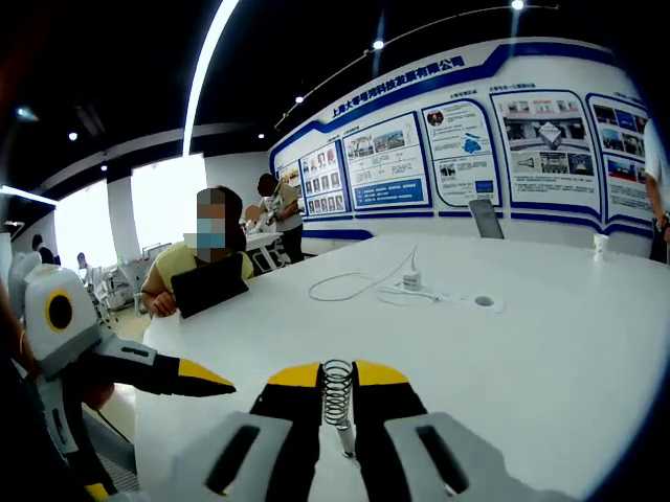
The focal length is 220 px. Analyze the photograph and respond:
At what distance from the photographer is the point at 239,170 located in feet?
13.537

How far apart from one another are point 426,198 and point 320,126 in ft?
6.698

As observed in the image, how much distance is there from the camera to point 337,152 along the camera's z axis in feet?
9.534

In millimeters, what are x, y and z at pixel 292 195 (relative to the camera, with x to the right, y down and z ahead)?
(-549, -754, 2500)

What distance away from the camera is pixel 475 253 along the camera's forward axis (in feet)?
2.124

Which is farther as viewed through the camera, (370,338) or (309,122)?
(309,122)

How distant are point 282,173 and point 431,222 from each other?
329.3 cm

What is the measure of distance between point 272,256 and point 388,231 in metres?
1.430

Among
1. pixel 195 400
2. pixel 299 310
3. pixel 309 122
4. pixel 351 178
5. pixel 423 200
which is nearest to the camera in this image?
pixel 195 400

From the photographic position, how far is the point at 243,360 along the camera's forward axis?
0.306 m

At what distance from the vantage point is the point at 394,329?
1.125ft

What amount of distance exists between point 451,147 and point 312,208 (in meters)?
2.576

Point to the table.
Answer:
[544,346]

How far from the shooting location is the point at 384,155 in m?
2.359

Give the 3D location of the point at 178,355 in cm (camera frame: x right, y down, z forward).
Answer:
(-31.1, 18.7, 31.2)

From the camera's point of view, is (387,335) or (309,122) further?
(309,122)

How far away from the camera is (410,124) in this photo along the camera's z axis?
1956mm

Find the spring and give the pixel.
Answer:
(335, 392)

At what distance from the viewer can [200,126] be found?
2.826 metres
